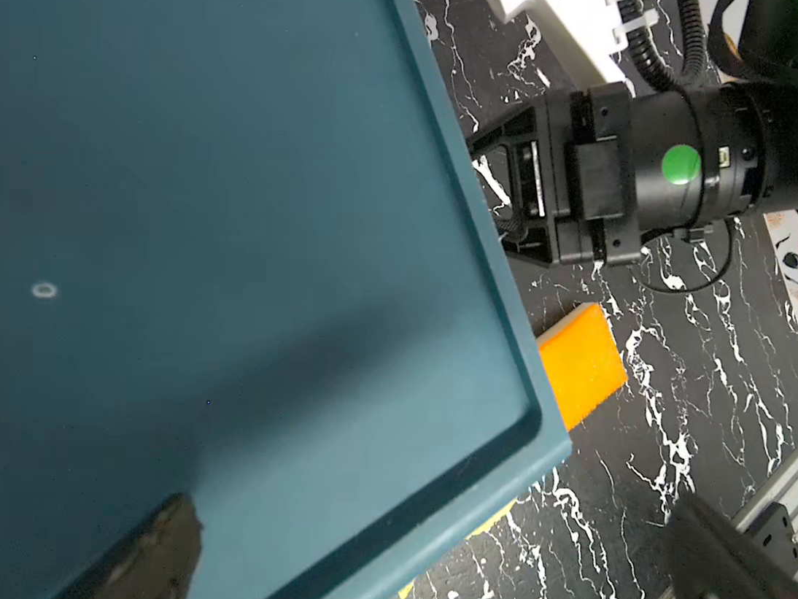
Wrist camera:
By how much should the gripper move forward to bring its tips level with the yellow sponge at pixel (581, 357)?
262 mm
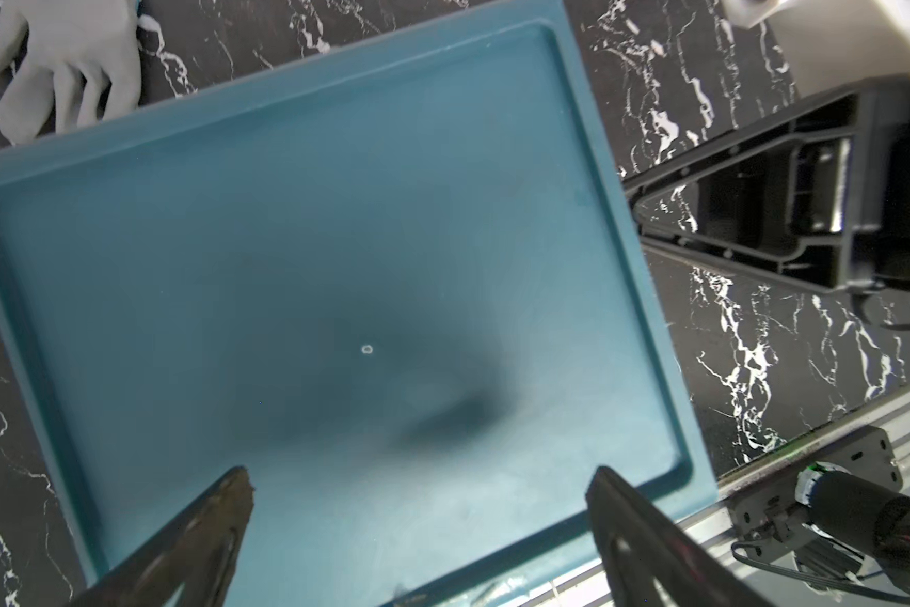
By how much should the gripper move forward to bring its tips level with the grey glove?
293 mm
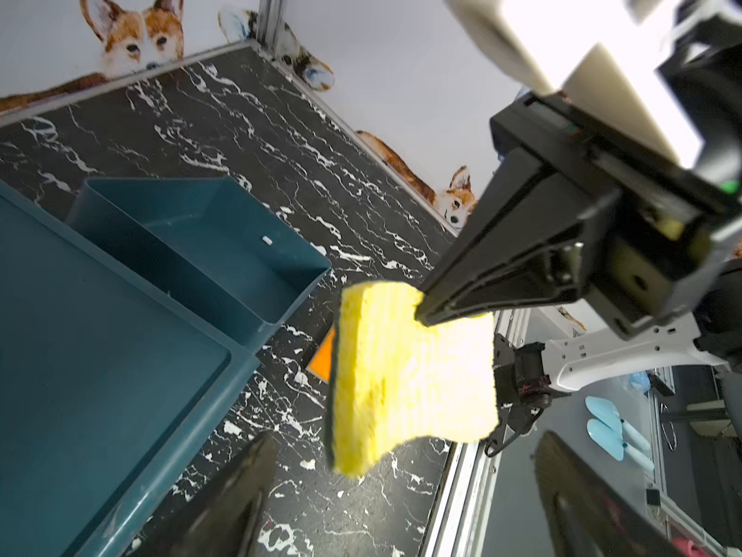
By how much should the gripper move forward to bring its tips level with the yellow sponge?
31 mm
